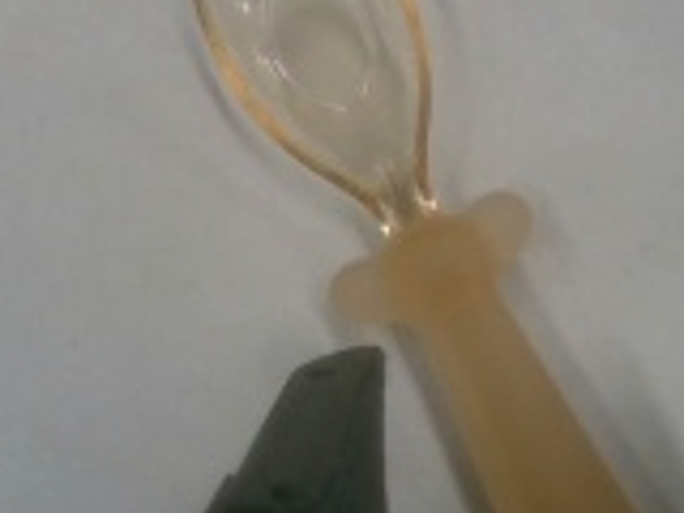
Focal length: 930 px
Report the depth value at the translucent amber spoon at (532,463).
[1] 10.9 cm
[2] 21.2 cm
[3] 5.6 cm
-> [1] 10.9 cm
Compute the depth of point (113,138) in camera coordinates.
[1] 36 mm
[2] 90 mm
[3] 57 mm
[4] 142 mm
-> [4] 142 mm
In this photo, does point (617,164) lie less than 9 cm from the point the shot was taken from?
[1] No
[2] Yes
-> [1] No
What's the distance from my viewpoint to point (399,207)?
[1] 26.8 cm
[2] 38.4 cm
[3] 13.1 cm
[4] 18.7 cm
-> [3] 13.1 cm
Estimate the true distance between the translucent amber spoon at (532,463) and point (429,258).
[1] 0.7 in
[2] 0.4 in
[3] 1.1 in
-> [3] 1.1 in
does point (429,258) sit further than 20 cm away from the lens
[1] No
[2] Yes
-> [1] No
